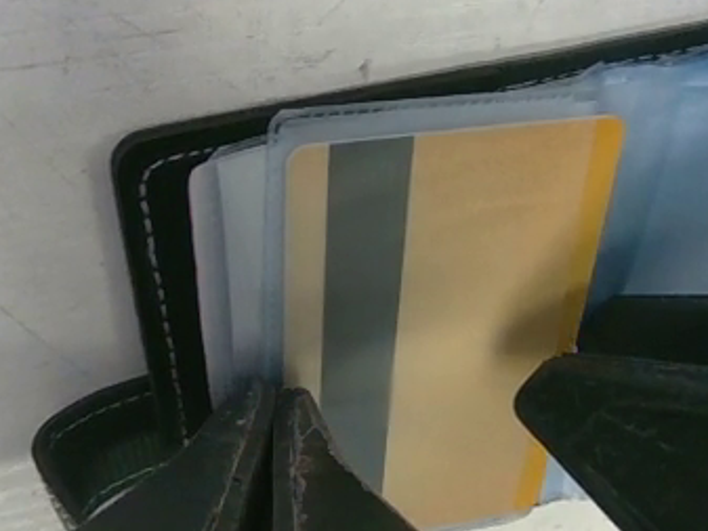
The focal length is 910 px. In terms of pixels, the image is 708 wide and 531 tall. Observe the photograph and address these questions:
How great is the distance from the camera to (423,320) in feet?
0.494

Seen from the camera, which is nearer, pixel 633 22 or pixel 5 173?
pixel 5 173

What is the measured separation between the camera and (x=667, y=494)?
0.452ft

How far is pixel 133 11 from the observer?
114mm

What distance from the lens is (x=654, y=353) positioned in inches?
6.41

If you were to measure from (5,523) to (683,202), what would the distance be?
0.128 m

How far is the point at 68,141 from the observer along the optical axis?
119 millimetres

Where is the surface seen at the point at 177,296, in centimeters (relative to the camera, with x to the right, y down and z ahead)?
(-2.6, 0.5, 13.3)

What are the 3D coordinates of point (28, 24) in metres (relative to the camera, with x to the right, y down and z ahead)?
(-0.040, -0.029, 0.110)

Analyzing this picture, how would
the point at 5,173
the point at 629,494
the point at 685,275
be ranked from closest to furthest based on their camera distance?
the point at 5,173 < the point at 629,494 < the point at 685,275

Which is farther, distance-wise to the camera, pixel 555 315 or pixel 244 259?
pixel 555 315

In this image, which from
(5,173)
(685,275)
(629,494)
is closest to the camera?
(5,173)

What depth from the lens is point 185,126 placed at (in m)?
0.124

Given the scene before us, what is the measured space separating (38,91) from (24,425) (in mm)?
55

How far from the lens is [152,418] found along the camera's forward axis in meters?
0.144

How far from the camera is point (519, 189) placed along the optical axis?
0.478 ft

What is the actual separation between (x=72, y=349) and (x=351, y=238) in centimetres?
4.6

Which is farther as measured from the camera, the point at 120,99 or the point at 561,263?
the point at 561,263

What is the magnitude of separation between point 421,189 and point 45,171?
0.180 ft

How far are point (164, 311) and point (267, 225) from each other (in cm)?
2.0

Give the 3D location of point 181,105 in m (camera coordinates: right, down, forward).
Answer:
(-0.024, -0.022, 0.123)

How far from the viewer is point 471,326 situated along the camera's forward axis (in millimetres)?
155
